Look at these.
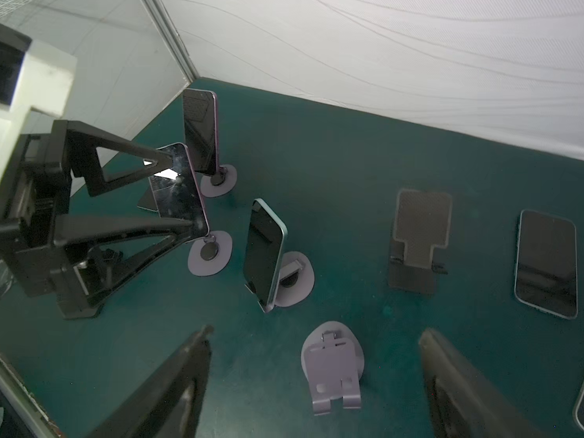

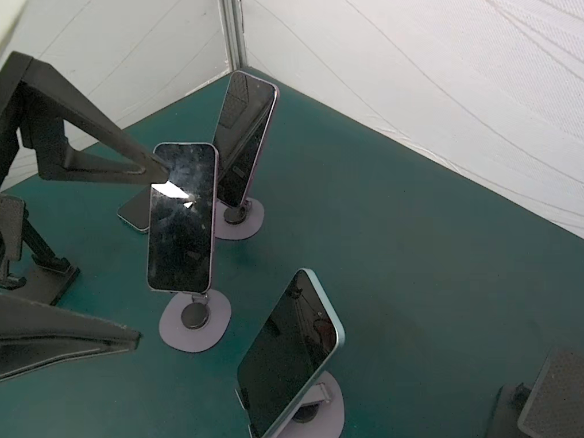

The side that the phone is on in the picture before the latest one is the right.
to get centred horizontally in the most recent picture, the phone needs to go right.
